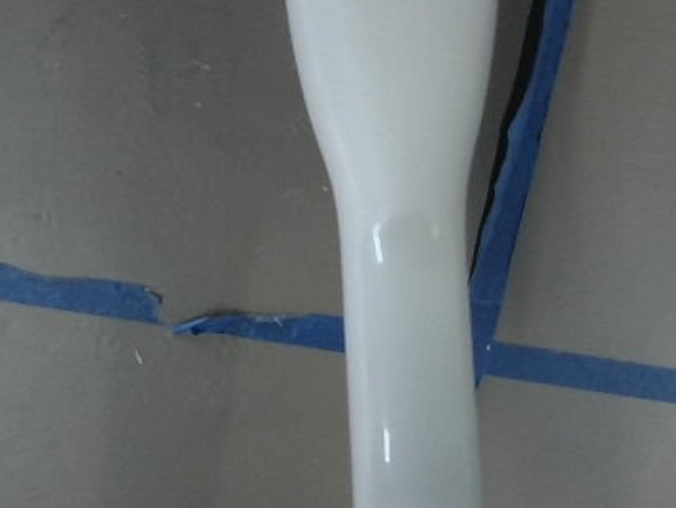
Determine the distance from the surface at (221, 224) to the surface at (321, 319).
distance from the surface at (221, 224) to the surface at (321, 319) is roughly 3.6 centimetres
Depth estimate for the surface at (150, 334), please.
The distance from the camera to the surface at (150, 334) is 20.0 centimetres.
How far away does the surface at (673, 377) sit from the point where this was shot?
The distance from the camera to the surface at (673, 377) is 20.9 centimetres.
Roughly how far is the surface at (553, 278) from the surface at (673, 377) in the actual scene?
The surface at (553, 278) and the surface at (673, 377) are 4.6 centimetres apart.
